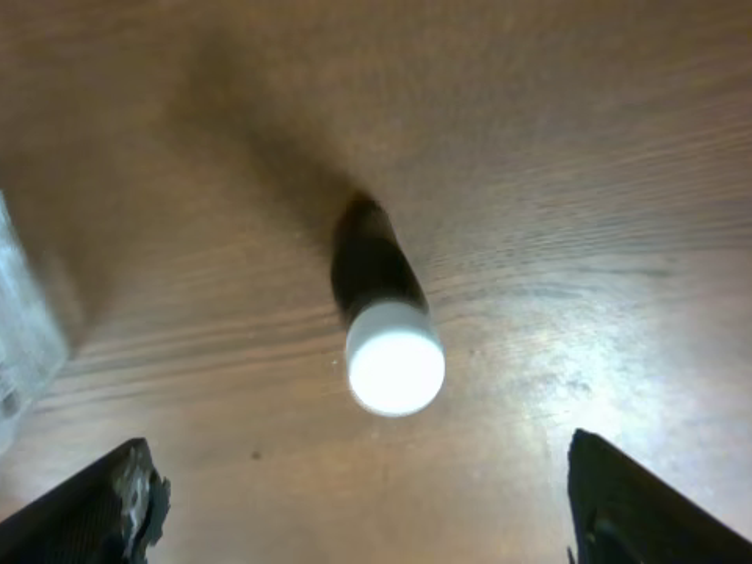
Input: Should the hand be moved left or right to match up with the dark bottle seen at (394, 343)?
Output: My answer: right.
Input: The dark bottle seen at (394, 343): still ahead of the fingertips after they advance 0.11 m in the direction they face?
Output: No.
